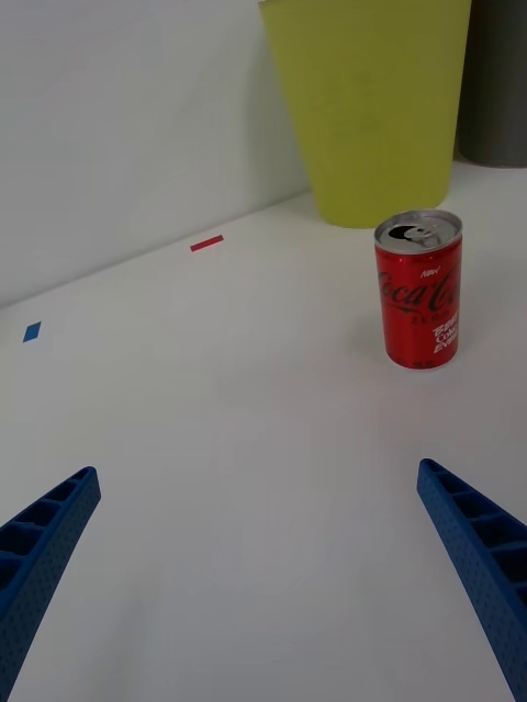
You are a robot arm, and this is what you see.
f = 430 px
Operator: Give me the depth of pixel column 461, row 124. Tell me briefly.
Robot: Depth: 0.528 m.
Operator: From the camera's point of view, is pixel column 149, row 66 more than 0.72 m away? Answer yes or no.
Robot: no
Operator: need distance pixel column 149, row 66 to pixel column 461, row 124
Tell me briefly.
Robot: ~0.378 m
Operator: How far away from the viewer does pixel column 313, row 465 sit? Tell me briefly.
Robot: Its depth is about 0.274 m.
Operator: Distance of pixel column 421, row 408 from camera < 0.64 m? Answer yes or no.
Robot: yes
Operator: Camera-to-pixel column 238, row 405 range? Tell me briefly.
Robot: It's about 0.337 m away.
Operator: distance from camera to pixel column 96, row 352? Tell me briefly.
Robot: About 0.455 m.
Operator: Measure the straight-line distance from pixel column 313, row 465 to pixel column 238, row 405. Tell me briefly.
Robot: I get 0.087 m.
